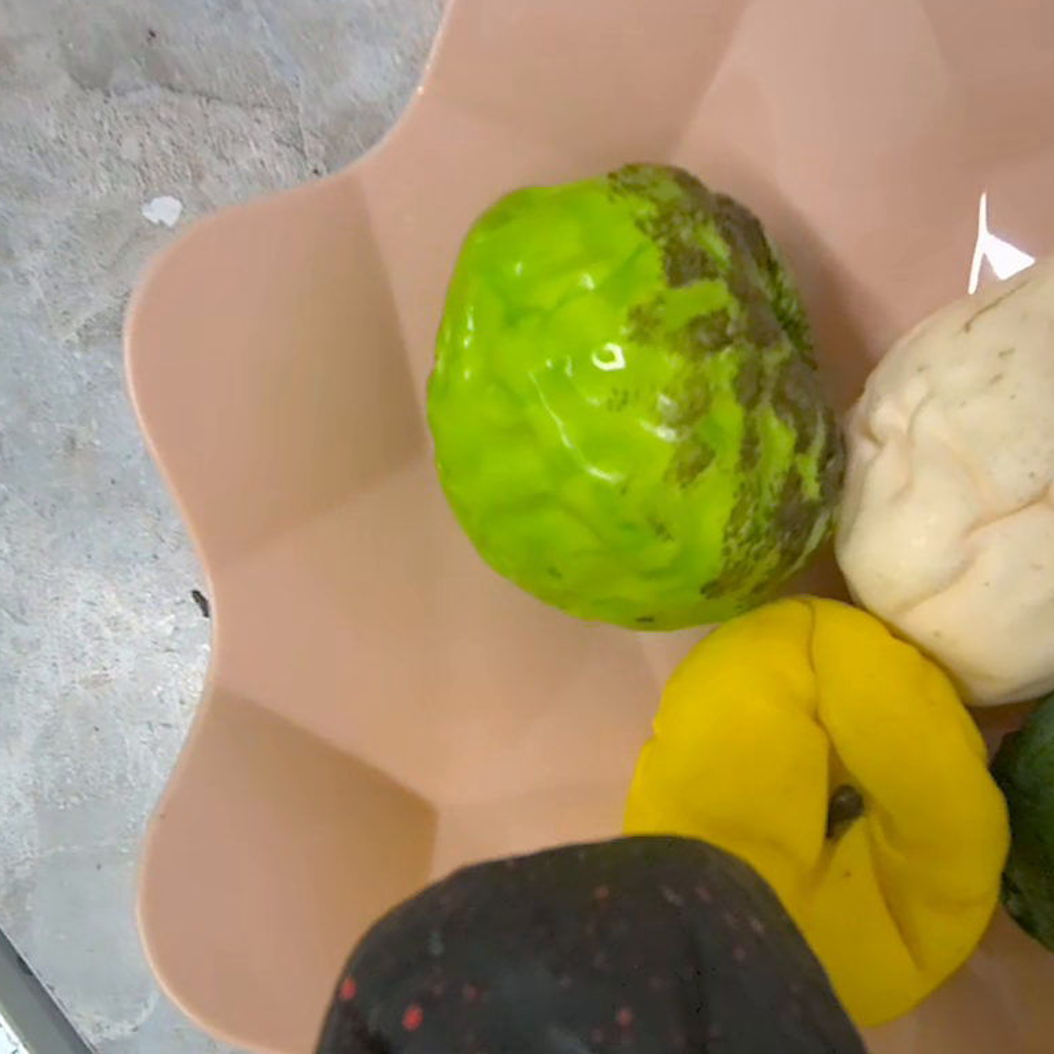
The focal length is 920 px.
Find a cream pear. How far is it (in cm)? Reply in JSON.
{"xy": [1040, 461], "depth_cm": 14.7}
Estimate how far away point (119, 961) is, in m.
0.219
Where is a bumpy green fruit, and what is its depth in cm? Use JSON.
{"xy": [624, 402], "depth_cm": 13.8}
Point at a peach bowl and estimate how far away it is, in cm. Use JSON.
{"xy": [796, 30], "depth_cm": 17.4}
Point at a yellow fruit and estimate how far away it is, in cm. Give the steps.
Pixel: (827, 787)
Edges: (680, 666), (988, 918)
Apparent size = sqrt((988 - 680)^2 + (918 - 666)^2) = 398 px
Physical size: about 6.3 cm
Distance from the camera = focal length * physical size / apparent size = 920 * 6.3 / 398 = 14.6 cm
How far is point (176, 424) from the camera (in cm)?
15.5
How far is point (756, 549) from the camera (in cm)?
14.8
